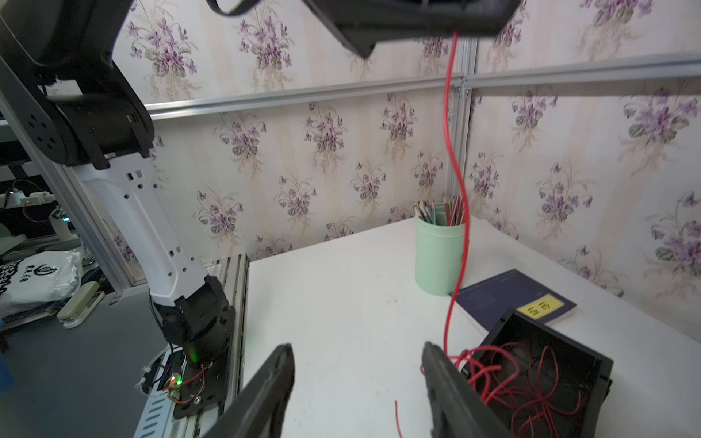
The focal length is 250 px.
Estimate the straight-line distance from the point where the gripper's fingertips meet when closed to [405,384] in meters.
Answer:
0.347

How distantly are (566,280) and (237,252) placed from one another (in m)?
0.826

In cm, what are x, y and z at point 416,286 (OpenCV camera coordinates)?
(14.2, 14.4, 55.3)

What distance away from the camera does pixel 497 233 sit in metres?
0.705

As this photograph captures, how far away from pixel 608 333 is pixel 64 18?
30.92 inches

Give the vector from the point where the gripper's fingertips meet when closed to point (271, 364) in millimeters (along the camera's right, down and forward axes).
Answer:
(-27, -5, -14)

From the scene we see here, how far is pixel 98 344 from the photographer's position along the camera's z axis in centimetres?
49.1

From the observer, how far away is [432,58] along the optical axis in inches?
27.84

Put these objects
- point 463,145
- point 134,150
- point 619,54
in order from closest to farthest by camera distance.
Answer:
1. point 134,150
2. point 619,54
3. point 463,145

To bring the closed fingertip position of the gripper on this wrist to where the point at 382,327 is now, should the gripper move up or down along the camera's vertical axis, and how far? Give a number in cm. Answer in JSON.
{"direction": "down", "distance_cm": 14.5}

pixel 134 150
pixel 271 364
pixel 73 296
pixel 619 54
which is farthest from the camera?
pixel 73 296

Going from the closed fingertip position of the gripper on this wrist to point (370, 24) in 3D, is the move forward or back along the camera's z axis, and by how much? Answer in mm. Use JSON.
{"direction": "forward", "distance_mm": 23}

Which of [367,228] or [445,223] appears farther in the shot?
[367,228]

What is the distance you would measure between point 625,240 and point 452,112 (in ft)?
1.686

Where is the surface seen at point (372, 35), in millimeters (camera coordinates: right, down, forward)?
(10, -89, 129)

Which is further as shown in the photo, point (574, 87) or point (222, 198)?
point (222, 198)

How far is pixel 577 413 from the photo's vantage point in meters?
0.312

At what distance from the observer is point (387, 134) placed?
2.467ft

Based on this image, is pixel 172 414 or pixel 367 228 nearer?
pixel 172 414

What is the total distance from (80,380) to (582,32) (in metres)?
1.113

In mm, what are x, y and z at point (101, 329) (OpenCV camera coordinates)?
(-537, 223, 523)

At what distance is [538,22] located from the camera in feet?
1.811

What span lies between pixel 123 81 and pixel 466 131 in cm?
81.9

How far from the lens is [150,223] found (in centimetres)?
32.1

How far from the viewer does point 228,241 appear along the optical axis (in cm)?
71.0

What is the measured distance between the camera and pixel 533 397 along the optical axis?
0.341m

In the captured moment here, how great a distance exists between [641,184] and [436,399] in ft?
2.082
